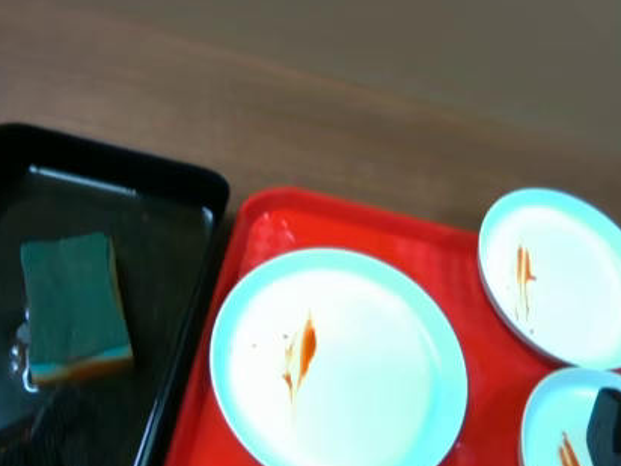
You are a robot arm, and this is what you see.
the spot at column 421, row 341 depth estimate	14.9 in
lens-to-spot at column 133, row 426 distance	12.0 in
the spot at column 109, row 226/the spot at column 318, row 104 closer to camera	The spot at column 109, row 226
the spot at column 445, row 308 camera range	16.4 in
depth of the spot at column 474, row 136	23.8 in
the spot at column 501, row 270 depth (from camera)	17.3 in
